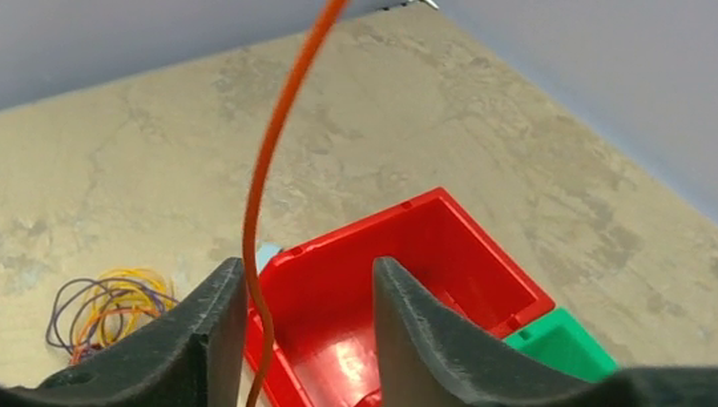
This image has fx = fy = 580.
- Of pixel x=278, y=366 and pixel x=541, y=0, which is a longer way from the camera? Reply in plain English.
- Pixel x=541, y=0 lies farther out.
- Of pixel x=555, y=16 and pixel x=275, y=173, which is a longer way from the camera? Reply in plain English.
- It's pixel x=555, y=16.
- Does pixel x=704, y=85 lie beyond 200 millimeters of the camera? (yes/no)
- yes
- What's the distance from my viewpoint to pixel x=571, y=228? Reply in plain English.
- Pixel x=571, y=228 sits about 525 millimeters away.
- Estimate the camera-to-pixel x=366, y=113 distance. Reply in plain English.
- 615 millimeters.
